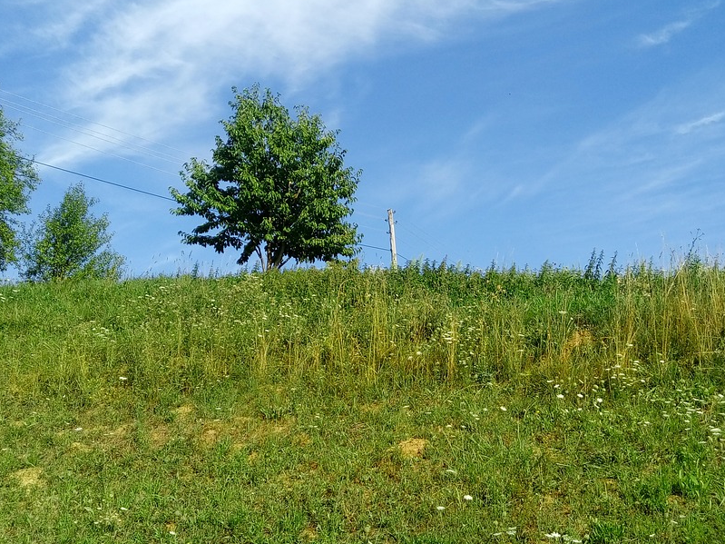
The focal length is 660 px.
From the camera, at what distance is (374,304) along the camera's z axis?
9.39m

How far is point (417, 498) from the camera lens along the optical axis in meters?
5.36

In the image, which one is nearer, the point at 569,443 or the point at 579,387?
the point at 569,443

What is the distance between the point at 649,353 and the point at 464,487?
3509 millimetres

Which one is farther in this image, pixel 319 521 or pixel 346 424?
pixel 346 424

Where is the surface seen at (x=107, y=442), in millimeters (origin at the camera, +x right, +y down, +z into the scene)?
(-2611, 1761, 6934)

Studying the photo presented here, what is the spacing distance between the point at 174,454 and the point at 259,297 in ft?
15.0

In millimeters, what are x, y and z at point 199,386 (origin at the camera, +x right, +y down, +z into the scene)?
(-1961, 1388, 8082)

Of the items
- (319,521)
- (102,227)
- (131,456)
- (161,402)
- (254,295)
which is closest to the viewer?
(319,521)

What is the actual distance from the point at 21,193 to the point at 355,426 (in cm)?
3199

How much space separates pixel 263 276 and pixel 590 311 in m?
6.56

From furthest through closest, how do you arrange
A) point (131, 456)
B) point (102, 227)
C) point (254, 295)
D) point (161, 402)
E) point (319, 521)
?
point (102, 227), point (254, 295), point (161, 402), point (131, 456), point (319, 521)

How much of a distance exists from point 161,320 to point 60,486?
181 inches

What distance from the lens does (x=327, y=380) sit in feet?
26.0

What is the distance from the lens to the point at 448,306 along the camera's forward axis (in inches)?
376

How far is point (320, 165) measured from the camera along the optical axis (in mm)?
25536

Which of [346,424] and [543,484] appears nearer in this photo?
[543,484]

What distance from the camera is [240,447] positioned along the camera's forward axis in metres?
6.62

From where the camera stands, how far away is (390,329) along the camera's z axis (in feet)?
28.7

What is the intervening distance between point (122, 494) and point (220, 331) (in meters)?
3.80

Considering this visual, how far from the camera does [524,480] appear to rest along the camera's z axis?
5.38 metres

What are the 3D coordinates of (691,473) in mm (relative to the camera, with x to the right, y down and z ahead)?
(2652, 1623, 5075)

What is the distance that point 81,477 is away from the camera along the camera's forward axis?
20.5 feet
